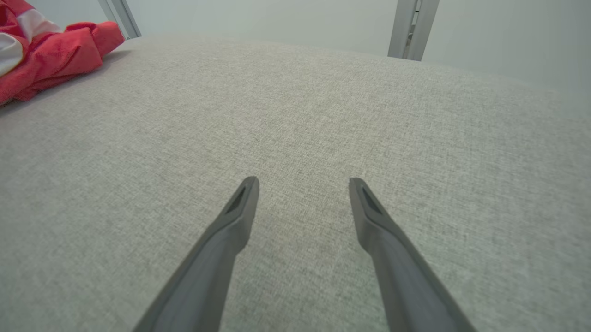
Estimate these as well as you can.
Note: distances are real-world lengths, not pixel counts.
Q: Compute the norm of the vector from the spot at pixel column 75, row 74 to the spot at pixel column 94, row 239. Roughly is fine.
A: 270 mm
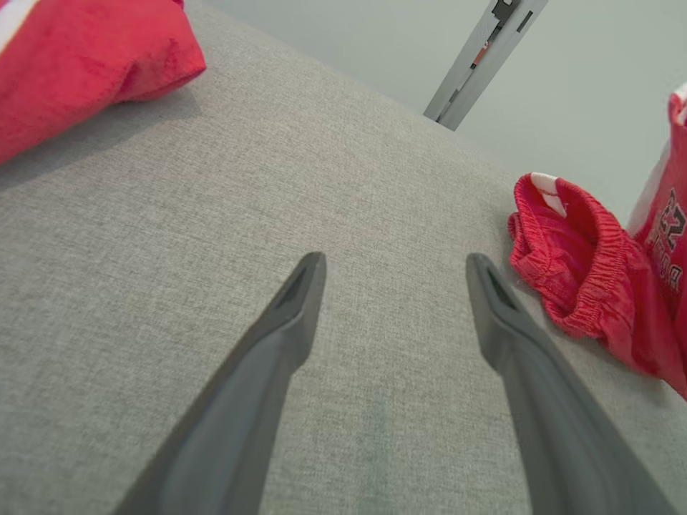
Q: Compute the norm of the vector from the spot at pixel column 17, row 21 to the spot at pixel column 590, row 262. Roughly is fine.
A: 313 mm
